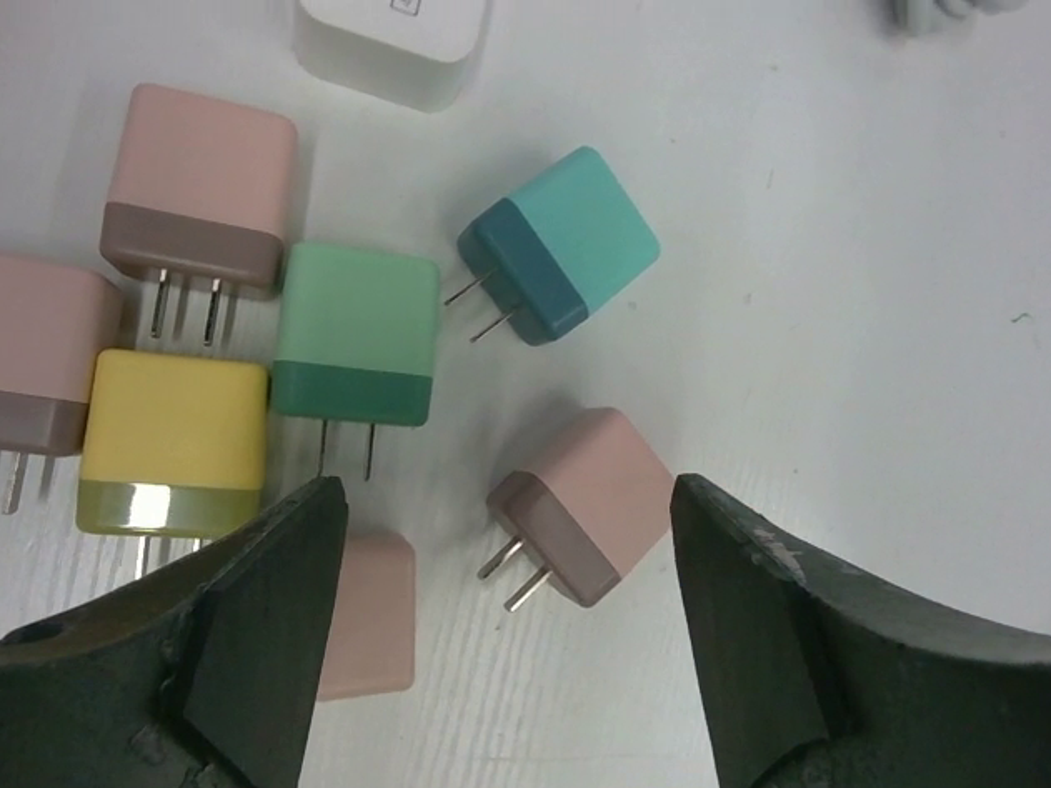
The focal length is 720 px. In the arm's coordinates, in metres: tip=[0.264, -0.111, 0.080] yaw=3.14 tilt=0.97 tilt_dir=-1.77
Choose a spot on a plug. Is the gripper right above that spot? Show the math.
Plug: pixel (9, 317)
Spot straight below the gripper: (445, 477)
Error right in the picture ≈ -0.107 m
Error up in the picture ≈ 0.040 m
Picture right, in the arm's axes = (cos(yaw), sin(yaw)) = (cos(3.14), sin(3.14)) = (-1.000, 0.002)
Picture up, in the arm's axes = (-sin(yaw), cos(yaw)) = (-0.002, -1.000)
Move = error right · picture right + error up · picture up = -0.107 · (-1.000, 0.002) + 0.040 · (-0.002, -1.000) = (0.107, -0.040) m
Target = tip + move = (0.264, -0.111) + (0.107, -0.040) = (0.371, -0.151) m
Length of the move = √(0.107² + (-0.040)²) = 0.114 m
Lined up (within 0.02 m)? 0.114 ≥ 0.02, so no
